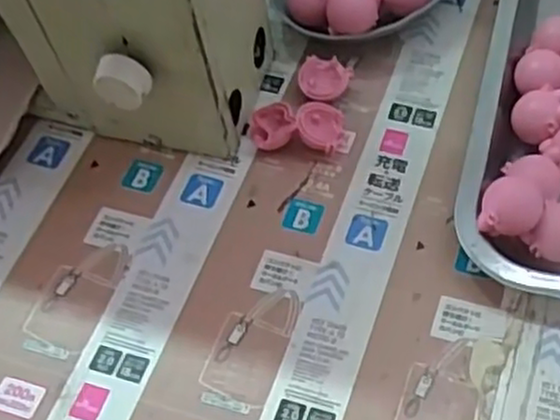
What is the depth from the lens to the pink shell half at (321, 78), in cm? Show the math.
Edge pixels: (297, 76), (352, 76)
Real size parallel to the image plane ~ 3.3 cm
Size in the image = 352 - 297 = 55 px
Focal length ~ 730 px
Depth = focal length * real size / size in the image = 730 * 3.3 / 55 = 43.8 cm
